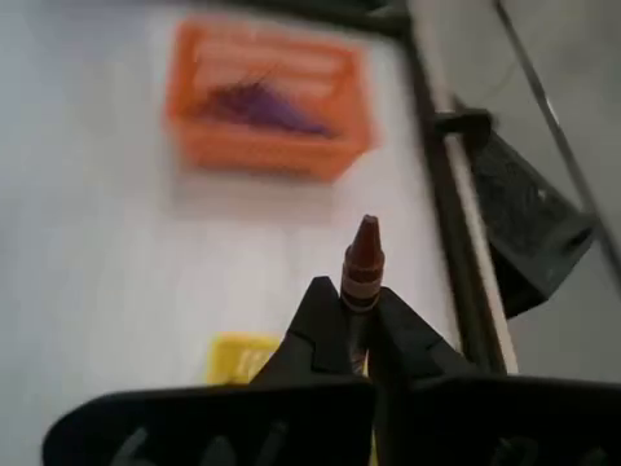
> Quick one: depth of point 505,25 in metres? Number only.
2.16
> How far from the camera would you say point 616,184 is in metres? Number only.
1.76
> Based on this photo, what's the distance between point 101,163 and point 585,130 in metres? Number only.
2.16
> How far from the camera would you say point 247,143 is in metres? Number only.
0.32
